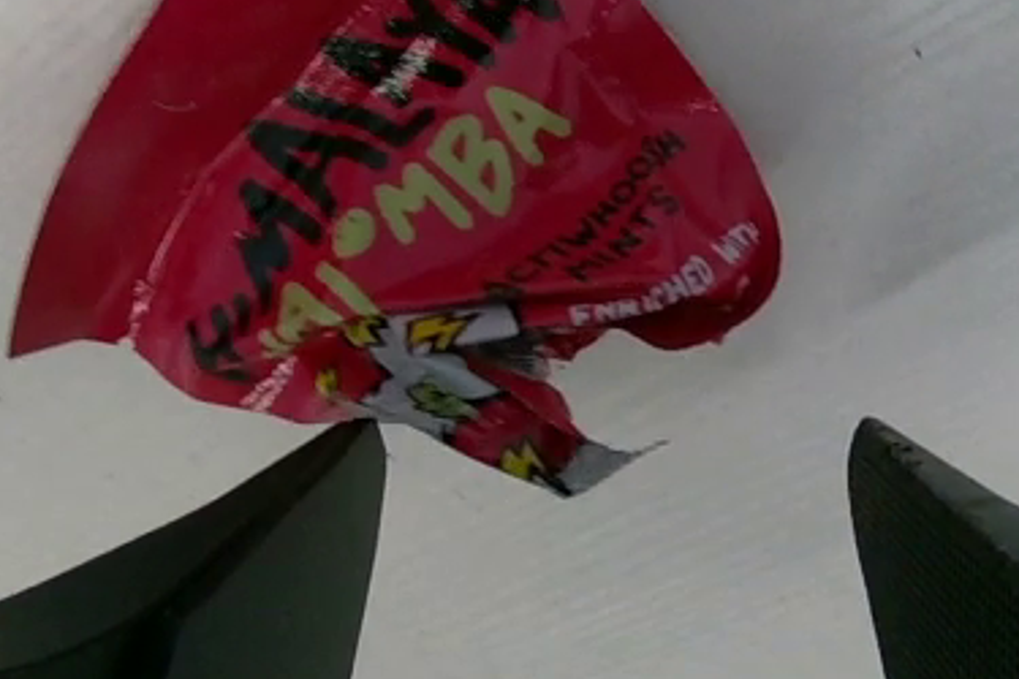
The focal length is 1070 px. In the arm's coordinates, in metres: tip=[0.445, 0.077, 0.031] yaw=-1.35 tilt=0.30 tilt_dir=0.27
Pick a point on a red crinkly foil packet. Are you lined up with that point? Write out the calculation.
Red crinkly foil packet: pixel (395, 158)
Spot straight below the gripper: (609, 427)
Offset right in the picture ≈ -0.026 m
Offset up in the picture ≈ 0.040 m
Picture right, in the arm's axes = (cos(yaw), sin(yaw)) = (cos(-1.35), sin(-1.35)) = (0.219, -0.976)
Picture up, in the arm's axes = (-sin(yaw), cos(yaw)) = (0.976, 0.219)
Move = offset right × picture right + offset up × picture up = -0.026 × (0.219, -0.976) + 0.040 × (0.976, 0.219) = (0.033, 0.034) m
New position = tip + move = (0.445, 0.077) + (0.033, 0.034) = (0.478, 0.111) m
Distance to move = √(0.033² + 0.034²) = 0.047 m
Lined up (within 0.02 m)? 0.047 ≥ 0.02, so no
